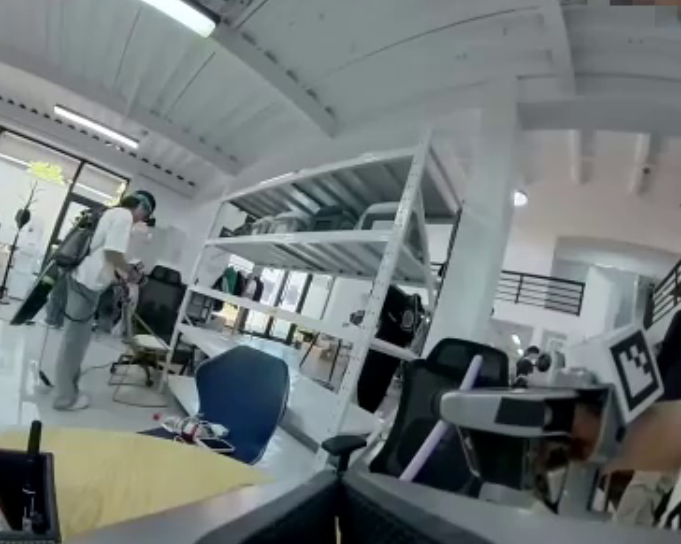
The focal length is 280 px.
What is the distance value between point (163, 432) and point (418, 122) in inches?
103.11

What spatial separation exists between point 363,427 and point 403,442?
222 millimetres

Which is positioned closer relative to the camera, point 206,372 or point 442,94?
point 206,372

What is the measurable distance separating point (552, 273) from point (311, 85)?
7175mm

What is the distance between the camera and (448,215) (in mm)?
1671

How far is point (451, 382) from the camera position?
1093 mm

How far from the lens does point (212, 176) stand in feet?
16.158

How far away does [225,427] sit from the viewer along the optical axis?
104.6 cm

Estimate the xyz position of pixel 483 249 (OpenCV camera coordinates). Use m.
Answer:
(0.716, -0.132, 1.362)

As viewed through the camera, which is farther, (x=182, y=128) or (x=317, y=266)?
(x=182, y=128)

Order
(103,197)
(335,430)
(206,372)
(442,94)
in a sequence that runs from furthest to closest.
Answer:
(103,197)
(442,94)
(206,372)
(335,430)

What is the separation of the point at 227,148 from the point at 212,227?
1.934m

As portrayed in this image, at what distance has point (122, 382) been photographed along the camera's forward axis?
2.062 meters

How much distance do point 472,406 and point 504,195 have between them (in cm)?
153.2

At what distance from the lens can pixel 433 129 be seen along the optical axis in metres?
1.275

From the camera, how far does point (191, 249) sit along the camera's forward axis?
208.10 inches

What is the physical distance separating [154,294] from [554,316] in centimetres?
789.9

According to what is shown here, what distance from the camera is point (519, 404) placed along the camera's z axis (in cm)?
16.8

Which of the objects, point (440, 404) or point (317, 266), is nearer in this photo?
point (440, 404)

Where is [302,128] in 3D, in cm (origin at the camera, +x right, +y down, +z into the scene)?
(-40.7, -159.4, 304.3)

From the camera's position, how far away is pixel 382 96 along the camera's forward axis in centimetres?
233.0

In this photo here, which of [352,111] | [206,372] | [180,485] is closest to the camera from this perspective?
[180,485]

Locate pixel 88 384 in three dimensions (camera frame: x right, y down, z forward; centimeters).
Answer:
(-211.6, 83.0, 174.8)
